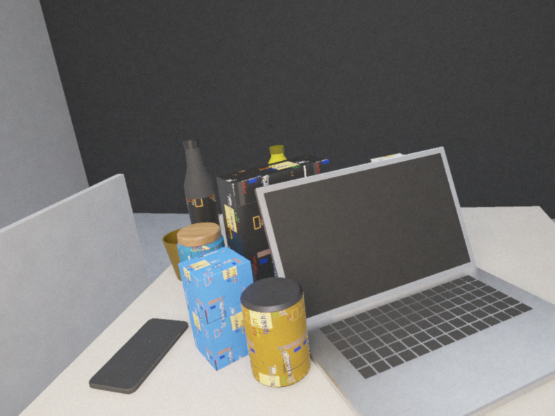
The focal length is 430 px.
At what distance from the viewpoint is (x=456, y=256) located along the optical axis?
2.245 ft

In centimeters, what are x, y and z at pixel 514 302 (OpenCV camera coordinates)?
(32.5, 13.0, 58.9)

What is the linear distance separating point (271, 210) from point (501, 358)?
1.088ft

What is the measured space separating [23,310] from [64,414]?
435mm

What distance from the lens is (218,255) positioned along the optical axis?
1.837ft

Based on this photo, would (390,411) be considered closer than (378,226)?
Yes

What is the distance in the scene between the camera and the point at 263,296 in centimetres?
49.0

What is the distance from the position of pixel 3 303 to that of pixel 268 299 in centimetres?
60.7

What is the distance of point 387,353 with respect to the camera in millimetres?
521

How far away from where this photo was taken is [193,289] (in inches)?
20.70

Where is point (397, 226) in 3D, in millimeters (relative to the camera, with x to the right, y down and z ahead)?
(183, 28, 657)

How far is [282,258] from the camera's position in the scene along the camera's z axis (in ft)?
1.948

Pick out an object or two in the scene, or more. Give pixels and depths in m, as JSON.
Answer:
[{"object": "box", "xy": [217, 304], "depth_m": 0.522}, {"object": "bottle", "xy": [198, 186], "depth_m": 0.857}, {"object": "laptop", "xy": [404, 292], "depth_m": 0.646}, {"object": "phone", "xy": [139, 356], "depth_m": 0.576}]

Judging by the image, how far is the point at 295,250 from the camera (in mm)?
601

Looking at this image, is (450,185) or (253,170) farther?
(450,185)

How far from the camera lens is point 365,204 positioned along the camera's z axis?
64.5cm

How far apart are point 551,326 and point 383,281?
0.213 meters

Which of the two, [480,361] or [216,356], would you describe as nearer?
[480,361]
